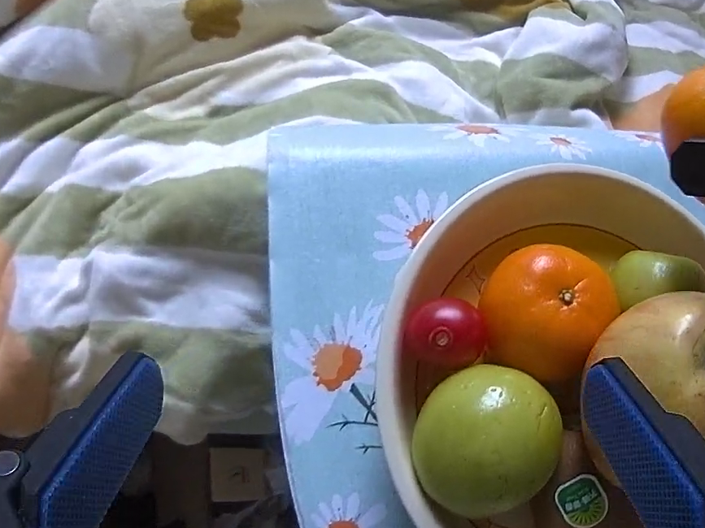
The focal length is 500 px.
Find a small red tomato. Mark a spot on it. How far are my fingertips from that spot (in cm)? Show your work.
Where the fingertips would meet: at (373, 345), depth ≈ 13.1 cm
Small red tomato: at (443, 332), depth ≈ 17.0 cm
Ahead = object depth − fingertip depth = 17.0 − 13.1 = 3.9 cm
Right of the fingertips ≈ 2.4 cm
Down from the fingertips ≈ 0.6 cm
Distance = √(ahead² + right² + down²) = √(3.9² + 2.4² + 0.6²) = 4.6 cm
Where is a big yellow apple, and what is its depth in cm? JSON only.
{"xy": [696, 350], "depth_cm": 12.0}
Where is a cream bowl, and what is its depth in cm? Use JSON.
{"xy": [597, 211], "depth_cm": 23.2}
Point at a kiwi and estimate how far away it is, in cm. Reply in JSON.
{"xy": [588, 522], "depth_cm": 14.5}
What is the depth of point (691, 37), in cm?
67.2
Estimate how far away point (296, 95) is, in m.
0.466
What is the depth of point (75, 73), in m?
0.447
